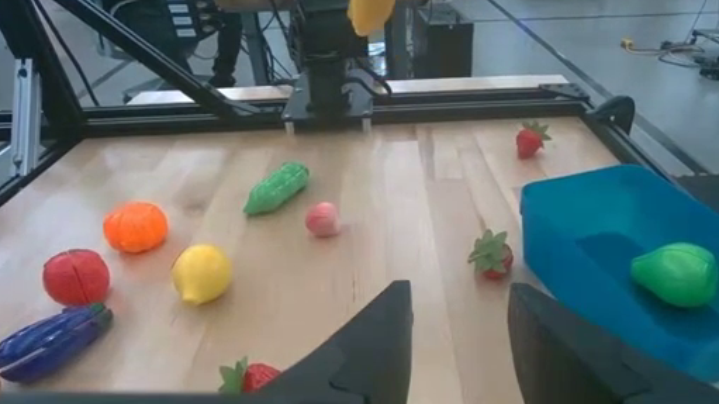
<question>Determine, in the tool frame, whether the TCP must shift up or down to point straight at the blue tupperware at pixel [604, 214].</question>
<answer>down</answer>
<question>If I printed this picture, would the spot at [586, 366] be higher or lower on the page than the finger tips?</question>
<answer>Lower.</answer>
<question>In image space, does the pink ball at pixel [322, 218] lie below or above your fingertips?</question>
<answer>Above.</answer>
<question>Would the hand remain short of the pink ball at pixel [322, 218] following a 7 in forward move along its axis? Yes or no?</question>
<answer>Yes.</answer>
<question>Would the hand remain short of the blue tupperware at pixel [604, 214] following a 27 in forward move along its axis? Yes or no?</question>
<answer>No.</answer>
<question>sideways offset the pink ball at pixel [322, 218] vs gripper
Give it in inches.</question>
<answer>left by 3.9</answer>
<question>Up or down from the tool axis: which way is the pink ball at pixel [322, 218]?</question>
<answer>down</answer>
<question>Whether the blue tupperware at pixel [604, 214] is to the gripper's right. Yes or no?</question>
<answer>Yes.</answer>
